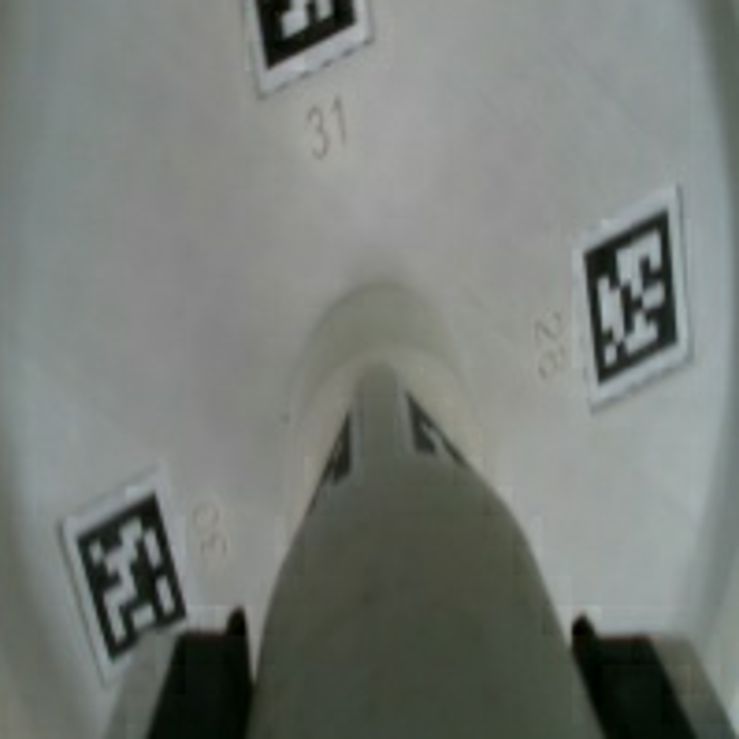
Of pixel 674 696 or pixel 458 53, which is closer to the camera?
pixel 674 696

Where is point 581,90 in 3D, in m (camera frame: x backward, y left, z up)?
(-0.128, -0.046, 0.034)

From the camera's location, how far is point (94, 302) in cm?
12.9

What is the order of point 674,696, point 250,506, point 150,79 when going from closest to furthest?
point 674,696 < point 150,79 < point 250,506

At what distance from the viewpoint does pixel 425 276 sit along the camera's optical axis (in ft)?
0.44

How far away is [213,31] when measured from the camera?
0.12 meters

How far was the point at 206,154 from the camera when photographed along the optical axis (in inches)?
4.90

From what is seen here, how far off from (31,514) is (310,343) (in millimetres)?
69

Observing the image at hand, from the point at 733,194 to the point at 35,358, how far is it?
15.7 centimetres

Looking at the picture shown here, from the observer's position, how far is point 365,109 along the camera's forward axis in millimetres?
125

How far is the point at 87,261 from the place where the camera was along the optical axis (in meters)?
0.13

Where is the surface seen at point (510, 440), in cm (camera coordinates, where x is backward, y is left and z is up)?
(-14.2, -3.4, -1.0)

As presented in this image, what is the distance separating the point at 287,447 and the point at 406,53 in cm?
5.7

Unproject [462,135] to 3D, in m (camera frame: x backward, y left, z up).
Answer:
(-0.128, -0.020, 0.029)

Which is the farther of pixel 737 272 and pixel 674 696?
pixel 737 272

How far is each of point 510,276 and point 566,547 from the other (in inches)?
1.72

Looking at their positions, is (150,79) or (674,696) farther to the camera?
(150,79)

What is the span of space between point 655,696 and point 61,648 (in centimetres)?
13.2

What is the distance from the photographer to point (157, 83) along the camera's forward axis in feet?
0.40

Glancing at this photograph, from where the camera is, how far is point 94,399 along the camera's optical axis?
13.3 centimetres

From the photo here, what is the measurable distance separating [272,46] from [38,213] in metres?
0.05

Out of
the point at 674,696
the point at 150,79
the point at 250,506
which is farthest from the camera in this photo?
the point at 250,506

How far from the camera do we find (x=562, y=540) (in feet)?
0.49
